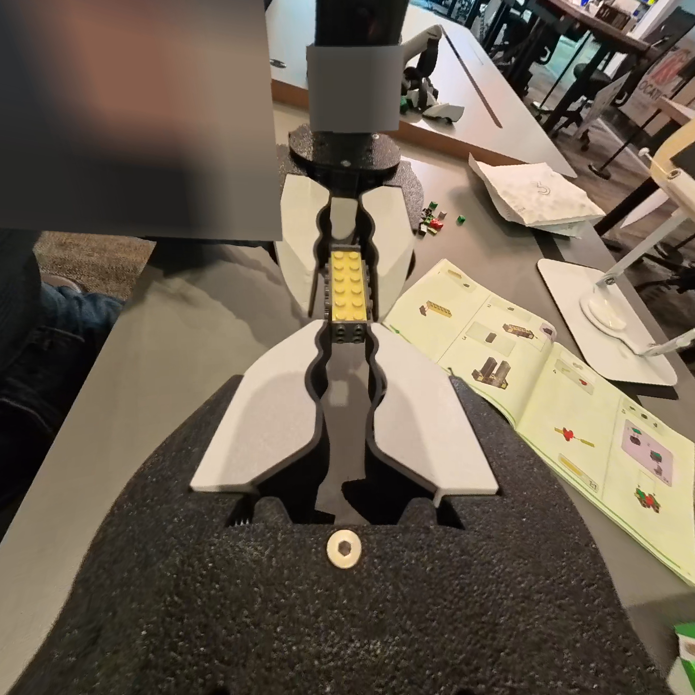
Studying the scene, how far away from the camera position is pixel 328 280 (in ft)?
0.48

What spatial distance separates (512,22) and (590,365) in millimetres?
5138

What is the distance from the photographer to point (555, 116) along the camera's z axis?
2.52 meters

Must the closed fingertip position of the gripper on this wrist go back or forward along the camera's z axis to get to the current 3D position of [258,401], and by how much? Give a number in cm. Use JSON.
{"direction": "back", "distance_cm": 5.9}

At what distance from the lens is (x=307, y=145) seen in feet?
0.60

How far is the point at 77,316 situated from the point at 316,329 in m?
0.35

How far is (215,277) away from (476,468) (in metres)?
0.31

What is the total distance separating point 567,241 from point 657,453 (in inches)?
15.77

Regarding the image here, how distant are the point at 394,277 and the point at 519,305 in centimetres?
35.6

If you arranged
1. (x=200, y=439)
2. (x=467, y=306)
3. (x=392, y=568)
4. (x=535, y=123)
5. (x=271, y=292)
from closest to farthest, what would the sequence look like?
(x=392, y=568) → (x=200, y=439) → (x=271, y=292) → (x=467, y=306) → (x=535, y=123)

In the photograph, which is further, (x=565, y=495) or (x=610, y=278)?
(x=610, y=278)

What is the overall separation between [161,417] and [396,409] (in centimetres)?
22.1

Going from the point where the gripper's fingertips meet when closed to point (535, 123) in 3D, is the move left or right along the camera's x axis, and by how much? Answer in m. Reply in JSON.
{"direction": "right", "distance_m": 0.524}

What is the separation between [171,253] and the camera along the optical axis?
0.31 meters

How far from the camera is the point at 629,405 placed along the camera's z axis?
0.37m

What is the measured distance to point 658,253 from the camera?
226.5 cm

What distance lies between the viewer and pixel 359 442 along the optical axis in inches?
10.25

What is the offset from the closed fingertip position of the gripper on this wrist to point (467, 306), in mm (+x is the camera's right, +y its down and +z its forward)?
(160, -46, 246)

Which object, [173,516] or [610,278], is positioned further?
[610,278]

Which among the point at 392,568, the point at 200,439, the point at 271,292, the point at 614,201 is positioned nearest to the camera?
the point at 392,568

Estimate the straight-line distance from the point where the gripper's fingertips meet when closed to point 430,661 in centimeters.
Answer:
11.7

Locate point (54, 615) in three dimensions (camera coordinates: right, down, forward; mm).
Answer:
(-165, 151, 164)

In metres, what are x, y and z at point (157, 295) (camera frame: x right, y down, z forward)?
(-0.184, -0.050, 0.281)

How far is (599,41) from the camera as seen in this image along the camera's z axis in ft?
7.03

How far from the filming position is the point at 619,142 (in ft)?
12.41

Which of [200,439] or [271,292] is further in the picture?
[271,292]

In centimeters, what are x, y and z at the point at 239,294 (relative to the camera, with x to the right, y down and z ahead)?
(-11.4, -5.6, 30.7)
